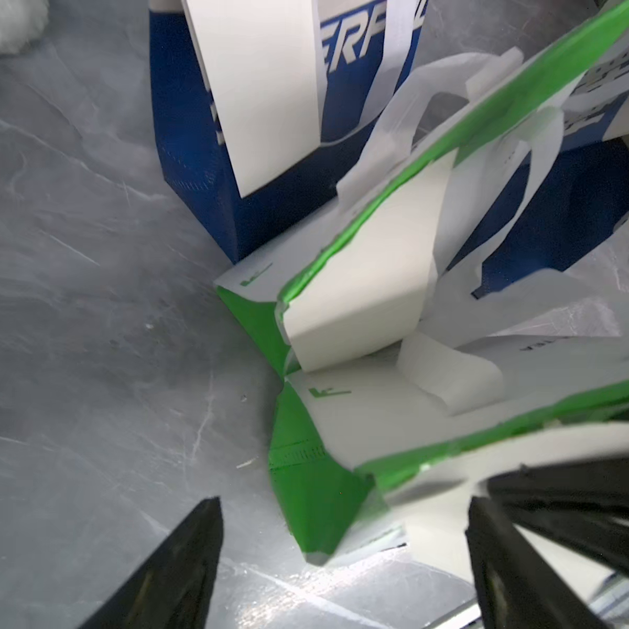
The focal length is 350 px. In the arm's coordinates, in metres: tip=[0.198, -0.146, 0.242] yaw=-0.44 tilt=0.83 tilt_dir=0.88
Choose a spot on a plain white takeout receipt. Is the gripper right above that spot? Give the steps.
Plain white takeout receipt: pixel (255, 38)
Going straight down, the gripper lands at: (281, 466)
Gap right in the image ≈ -0.041 m
Gap up in the image ≈ 0.200 m
Image right, in the arm's axes = (cos(yaw), sin(yaw)) = (cos(-0.44), sin(-0.44)) = (0.905, -0.426)
Image up, in the arm's axes = (-sin(yaw), cos(yaw)) = (0.426, 0.905)
Move = gap right × image right + gap up × image up = -0.041 × (0.905, -0.426) + 0.200 × (0.426, 0.905) = (0.048, 0.198) m
Target = tip + move = (0.198, -0.146) + (0.048, 0.198) = (0.246, 0.052) m
Distance to move = √(0.048² + 0.198²) = 0.204 m
Lined up (within 0.02 m)? 0.204 ≥ 0.02, so no
